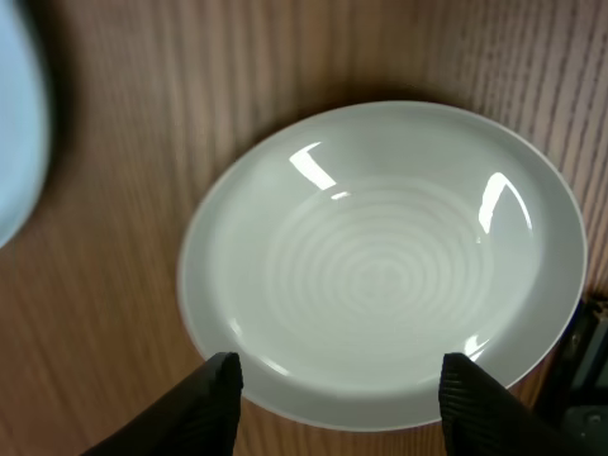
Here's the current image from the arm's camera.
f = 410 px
Depth reading at point (245,291)?
Answer: About 0.211m.
Depth reading at point (259,150)?
Answer: About 0.169m.
Depth reading at point (272,364)?
Answer: About 0.233m.
Depth reading at point (326,291)?
Answer: About 0.209m.
Depth reading at point (203,89)?
Answer: About 0.166m.
Depth reading at point (261,409)?
Answer: About 0.260m.
